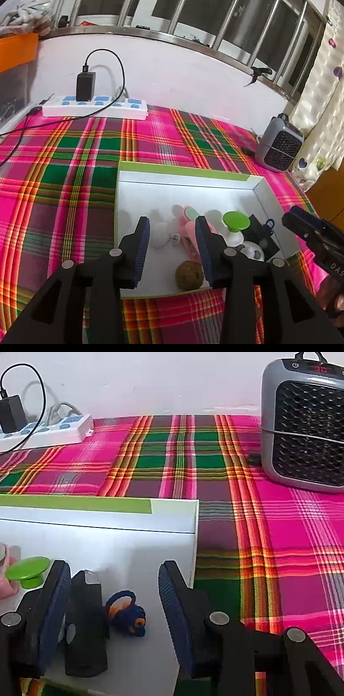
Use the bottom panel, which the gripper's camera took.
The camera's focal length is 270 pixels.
pixel [189, 454] depth (centimetres)	34.5
camera range to the grey fan heater near [312, 424] (centimetres)	21.8
3D dist pixel [255, 460] to the grey fan heater near [312, 424] (centimetres)	10.5
